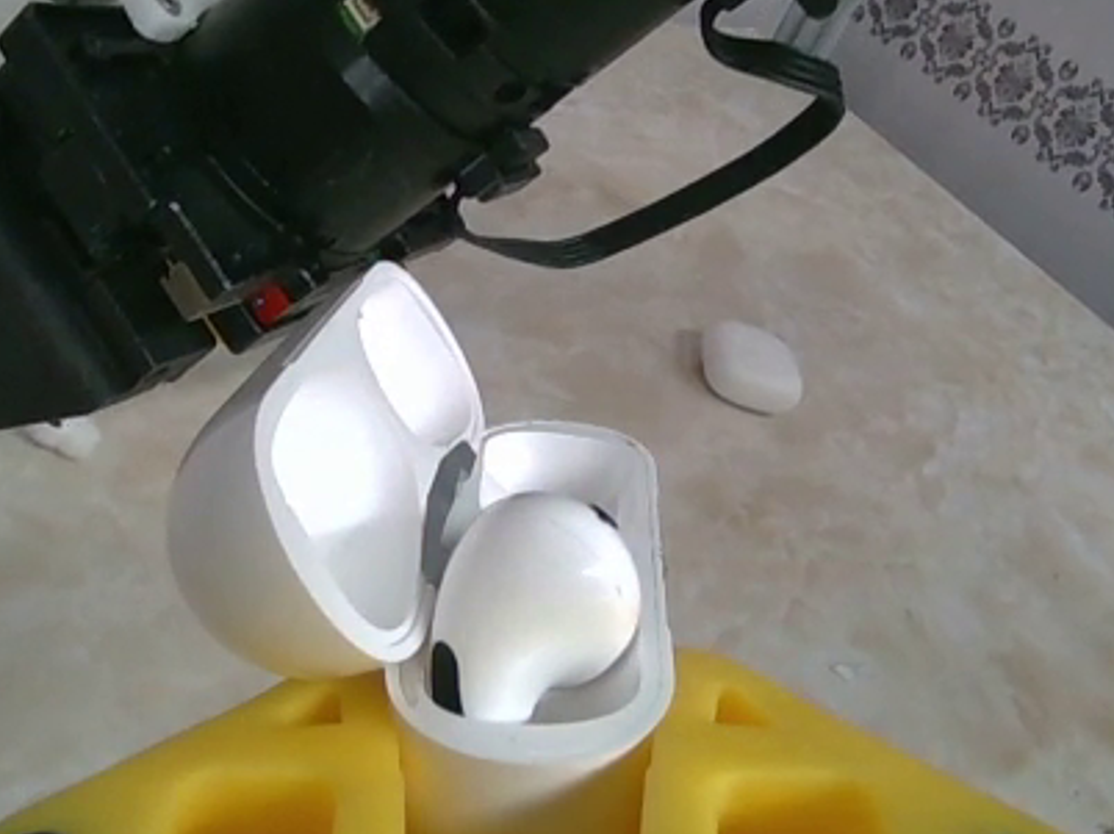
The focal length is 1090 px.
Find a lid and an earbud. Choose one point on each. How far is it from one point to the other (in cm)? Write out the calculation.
Lid: at (331, 469), depth ≈ 8.5 cm
Earbud: at (541, 591), depth ≈ 7.9 cm
Gap in the image plane ≈ 1.8 cm
Depth gap = 8.5 - 7.9 = 0.6 cm
Total distance = √(gap in the image plane² + depth gap²) = √(1.8² + 0.6²) = 1.9 cm
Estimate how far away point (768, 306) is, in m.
0.560
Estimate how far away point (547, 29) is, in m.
0.184
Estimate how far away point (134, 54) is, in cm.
20.1
